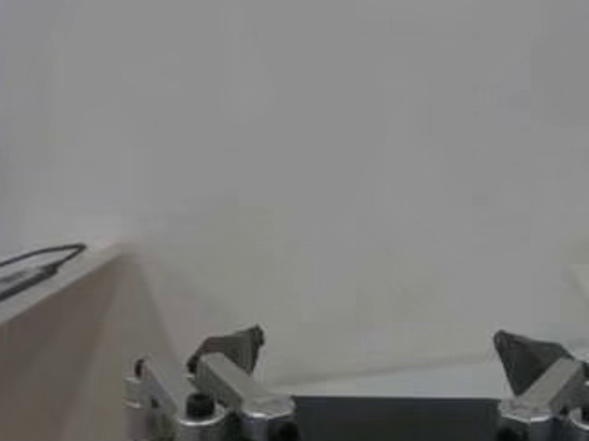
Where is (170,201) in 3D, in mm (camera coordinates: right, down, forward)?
(-147, -24, 743)

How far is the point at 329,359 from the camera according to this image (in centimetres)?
73.8

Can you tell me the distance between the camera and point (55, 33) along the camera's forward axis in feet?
2.409

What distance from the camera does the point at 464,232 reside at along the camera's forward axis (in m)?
0.682

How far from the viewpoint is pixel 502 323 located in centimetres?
69.0

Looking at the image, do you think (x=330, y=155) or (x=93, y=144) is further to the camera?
(x=93, y=144)

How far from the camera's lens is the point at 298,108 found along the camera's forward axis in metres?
0.694

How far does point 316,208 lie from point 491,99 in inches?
9.33

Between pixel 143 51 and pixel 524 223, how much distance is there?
0.487 meters

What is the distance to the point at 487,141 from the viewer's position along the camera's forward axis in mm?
660

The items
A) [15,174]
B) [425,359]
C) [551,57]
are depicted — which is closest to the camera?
[551,57]

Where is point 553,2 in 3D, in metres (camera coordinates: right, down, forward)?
(0.285, -0.240, 0.622)

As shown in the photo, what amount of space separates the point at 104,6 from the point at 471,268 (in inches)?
20.78

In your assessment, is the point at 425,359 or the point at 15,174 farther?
the point at 15,174

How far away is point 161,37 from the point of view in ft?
2.331

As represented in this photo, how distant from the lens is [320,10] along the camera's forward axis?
67.1 centimetres

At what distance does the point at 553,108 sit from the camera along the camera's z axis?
64.1 centimetres

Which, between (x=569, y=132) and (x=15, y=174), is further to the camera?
(x=15, y=174)

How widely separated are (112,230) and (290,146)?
0.809 feet

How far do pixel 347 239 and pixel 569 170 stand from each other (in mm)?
267

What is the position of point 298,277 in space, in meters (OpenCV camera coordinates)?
(0.007, 0.068, 0.728)

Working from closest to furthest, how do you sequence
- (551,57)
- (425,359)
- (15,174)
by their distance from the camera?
(551,57), (425,359), (15,174)

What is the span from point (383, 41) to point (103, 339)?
507 mm
